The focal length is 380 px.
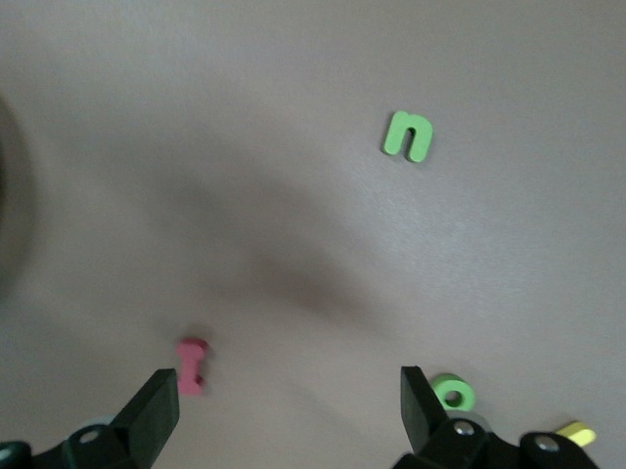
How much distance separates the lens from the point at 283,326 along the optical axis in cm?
22.6

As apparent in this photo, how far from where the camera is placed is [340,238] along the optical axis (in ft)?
0.720

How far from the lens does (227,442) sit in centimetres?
23.4

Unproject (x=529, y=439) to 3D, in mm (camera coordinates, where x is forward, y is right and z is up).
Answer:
(98, 56, -53)

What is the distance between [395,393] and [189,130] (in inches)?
7.77

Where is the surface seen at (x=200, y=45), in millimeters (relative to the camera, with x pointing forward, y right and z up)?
(212, -65, 108)

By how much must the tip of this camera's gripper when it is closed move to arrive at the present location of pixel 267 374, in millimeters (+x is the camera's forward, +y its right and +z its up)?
(65, -18, -24)

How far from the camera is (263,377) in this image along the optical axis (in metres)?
0.229

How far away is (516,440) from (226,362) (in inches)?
7.17

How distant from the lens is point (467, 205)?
215 mm

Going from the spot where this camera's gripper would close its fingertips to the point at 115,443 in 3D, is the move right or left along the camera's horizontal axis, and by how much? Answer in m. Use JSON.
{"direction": "left", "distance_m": 0.043}

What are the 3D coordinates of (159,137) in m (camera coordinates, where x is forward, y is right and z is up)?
(0.218, -0.090, 0.057)

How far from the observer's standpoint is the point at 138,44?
21.3cm

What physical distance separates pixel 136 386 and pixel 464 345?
0.201m

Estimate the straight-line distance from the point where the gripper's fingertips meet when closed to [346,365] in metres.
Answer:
0.072

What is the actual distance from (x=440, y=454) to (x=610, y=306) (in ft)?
0.620

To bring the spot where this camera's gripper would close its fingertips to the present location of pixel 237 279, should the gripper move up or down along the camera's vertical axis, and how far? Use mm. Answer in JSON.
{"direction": "up", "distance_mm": 34}

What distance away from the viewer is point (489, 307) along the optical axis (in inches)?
8.67

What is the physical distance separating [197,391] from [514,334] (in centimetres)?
19.0

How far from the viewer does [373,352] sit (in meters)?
0.225

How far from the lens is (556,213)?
21.4 centimetres

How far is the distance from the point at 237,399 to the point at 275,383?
2.6 centimetres
